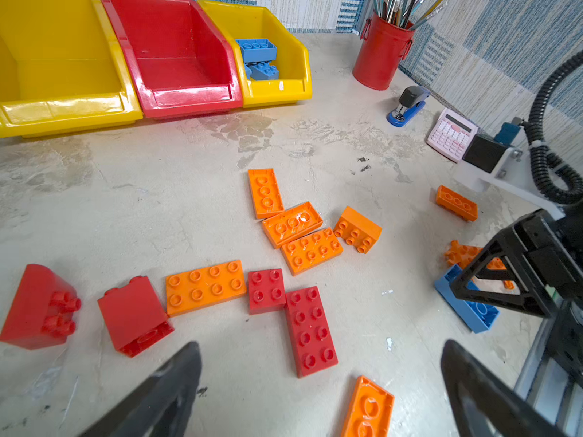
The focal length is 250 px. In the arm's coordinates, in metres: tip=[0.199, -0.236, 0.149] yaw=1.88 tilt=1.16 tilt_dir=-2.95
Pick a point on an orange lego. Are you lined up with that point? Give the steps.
Orange lego: pixel (204, 287)
Going straight down, the gripper lands at: (274, 390)
Error right in the image ~ -0.070 m
Error up in the image ~ 0.070 m
Image right, in the arm's axes = (cos(yaw), sin(yaw)) = (cos(1.88), sin(1.88)) = (-0.304, 0.953)
Image up, in the arm's axes = (-sin(yaw), cos(yaw)) = (-0.953, -0.304)
Move = error right * image right + error up * image up = -0.070 * (-0.304, 0.953) + 0.070 * (-0.953, -0.304) = (-0.045, -0.088) m
Goal = tip + move = (0.199, -0.236) + (-0.045, -0.088) = (0.154, -0.324) m
Length of the move = sqrt((-0.045)**2 + (-0.088)**2) = 0.099 m
Lined up (within 0.02 m)? 0.099 >= 0.02, so no
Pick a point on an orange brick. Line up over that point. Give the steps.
Orange brick: pixel (262, 178)
Going straight down, the gripper lands at: (274, 390)
Error right in the image ~ -0.037 m
Error up in the image ~ 0.203 m
Image right, in the arm's axes = (cos(yaw), sin(yaw)) = (cos(1.88), sin(1.88)) = (-0.304, 0.953)
Image up, in the arm's axes = (-sin(yaw), cos(yaw)) = (-0.953, -0.304)
Move = error right * image right + error up * image up = -0.037 * (-0.304, 0.953) + 0.203 * (-0.953, -0.304) = (-0.182, -0.097) m
Goal = tip + move = (0.199, -0.236) + (-0.182, -0.097) = (0.017, -0.333) m
Length of the move = sqrt((-0.182)**2 + (-0.097)**2) = 0.206 m
Lined up before the move (within 0.02 m)? 0.206 >= 0.02, so no
